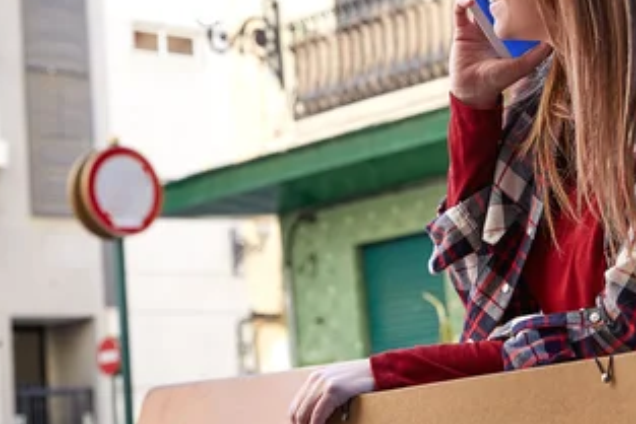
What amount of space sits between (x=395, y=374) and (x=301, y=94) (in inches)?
349

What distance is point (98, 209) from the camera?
651cm

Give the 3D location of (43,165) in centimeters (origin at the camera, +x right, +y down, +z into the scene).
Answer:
(-284, -49, 1689)

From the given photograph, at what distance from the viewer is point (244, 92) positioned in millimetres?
10736

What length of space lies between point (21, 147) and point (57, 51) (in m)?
1.19

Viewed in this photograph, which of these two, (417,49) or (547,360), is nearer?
(547,360)

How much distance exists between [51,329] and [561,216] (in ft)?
54.3

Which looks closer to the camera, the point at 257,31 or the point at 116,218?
the point at 116,218

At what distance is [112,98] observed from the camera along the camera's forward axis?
17570 mm

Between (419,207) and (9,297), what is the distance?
764 cm

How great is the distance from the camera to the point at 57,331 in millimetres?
17621

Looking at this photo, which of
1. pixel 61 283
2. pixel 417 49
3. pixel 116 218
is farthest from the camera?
pixel 61 283

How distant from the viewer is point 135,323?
1755 centimetres

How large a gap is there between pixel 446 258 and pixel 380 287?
8.53m

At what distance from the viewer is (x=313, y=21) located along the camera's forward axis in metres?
10.1

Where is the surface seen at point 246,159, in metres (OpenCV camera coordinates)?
(-0.44, -0.33, 9.95)

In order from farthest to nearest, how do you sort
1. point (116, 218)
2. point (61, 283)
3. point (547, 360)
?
point (61, 283) > point (116, 218) > point (547, 360)

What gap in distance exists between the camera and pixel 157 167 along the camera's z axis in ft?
59.1

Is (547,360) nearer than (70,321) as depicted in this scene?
Yes

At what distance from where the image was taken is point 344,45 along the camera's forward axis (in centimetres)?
990

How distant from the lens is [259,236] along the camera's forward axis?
1091 cm

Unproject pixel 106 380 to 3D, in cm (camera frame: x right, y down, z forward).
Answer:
(-225, 179, 1738)

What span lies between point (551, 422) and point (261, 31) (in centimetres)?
916
